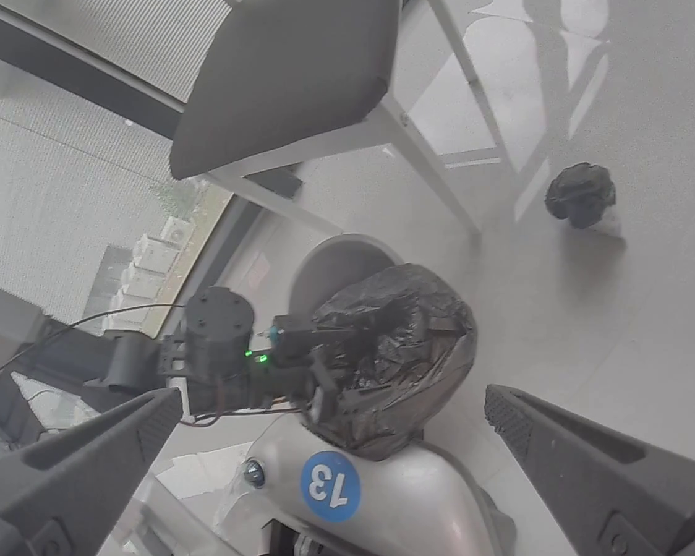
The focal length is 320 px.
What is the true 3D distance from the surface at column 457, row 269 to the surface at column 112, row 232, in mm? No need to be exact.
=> 933
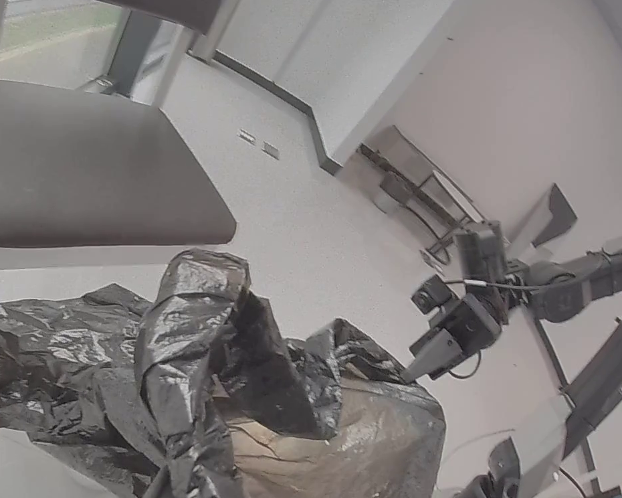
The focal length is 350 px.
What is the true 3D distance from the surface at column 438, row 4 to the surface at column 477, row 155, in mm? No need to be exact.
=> 1457
